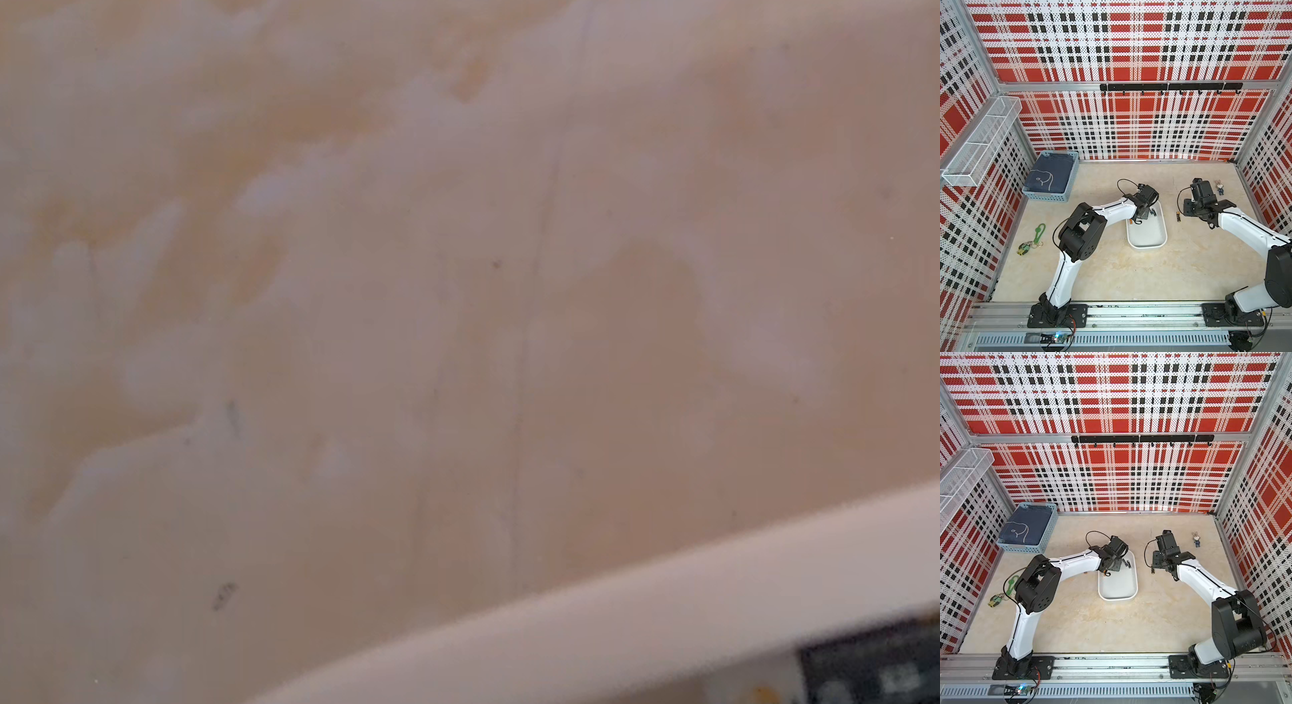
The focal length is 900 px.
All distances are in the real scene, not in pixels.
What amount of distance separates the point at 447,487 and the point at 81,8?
8.5 cm

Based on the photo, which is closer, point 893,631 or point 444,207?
point 893,631

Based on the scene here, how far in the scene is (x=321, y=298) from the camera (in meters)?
0.13

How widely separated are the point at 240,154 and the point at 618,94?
2.10 inches

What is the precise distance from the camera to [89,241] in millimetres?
147

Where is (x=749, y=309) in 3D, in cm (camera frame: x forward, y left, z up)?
(10.9, -3.5, 0.5)

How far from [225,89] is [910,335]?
99mm

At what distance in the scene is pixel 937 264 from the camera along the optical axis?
0.330 feet

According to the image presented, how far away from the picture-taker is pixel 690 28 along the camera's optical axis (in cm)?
11.7

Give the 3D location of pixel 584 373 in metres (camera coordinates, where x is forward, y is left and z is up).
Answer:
(0.117, -0.015, -0.003)

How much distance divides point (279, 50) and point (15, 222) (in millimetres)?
44

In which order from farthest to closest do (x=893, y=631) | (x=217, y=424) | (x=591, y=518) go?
1. (x=217, y=424)
2. (x=591, y=518)
3. (x=893, y=631)

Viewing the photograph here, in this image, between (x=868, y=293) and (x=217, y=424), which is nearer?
(x=868, y=293)

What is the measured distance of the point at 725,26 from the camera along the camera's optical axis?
0.12 meters

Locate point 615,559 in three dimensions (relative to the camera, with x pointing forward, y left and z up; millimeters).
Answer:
(112, -18, -24)

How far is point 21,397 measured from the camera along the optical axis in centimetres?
14.8

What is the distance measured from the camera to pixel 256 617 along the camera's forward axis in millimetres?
130

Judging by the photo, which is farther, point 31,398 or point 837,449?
point 31,398

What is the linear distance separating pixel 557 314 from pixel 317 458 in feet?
0.12

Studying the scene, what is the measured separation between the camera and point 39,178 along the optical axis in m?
0.15

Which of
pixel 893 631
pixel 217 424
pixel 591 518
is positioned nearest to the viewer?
pixel 893 631

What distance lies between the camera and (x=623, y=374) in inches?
4.51
